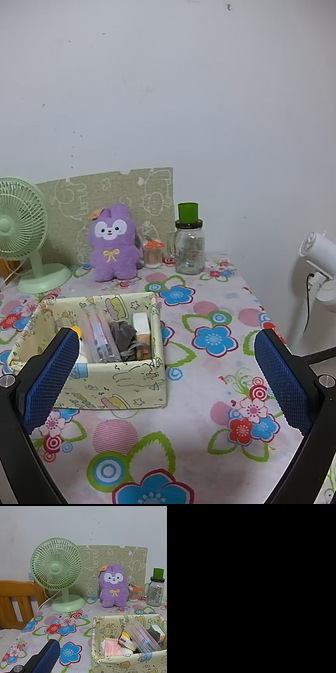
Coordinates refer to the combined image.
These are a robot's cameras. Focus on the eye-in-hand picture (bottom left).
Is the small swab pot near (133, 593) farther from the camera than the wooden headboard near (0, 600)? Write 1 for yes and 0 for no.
0
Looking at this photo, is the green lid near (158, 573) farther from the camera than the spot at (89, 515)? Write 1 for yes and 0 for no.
0
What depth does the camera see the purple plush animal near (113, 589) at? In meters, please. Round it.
Approximately 0.61 m.
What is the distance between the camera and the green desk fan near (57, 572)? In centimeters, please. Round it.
Approximately 51 cm.
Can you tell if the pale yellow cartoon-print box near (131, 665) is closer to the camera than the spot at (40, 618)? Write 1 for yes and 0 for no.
1
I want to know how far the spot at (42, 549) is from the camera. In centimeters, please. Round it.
Approximately 49 cm.
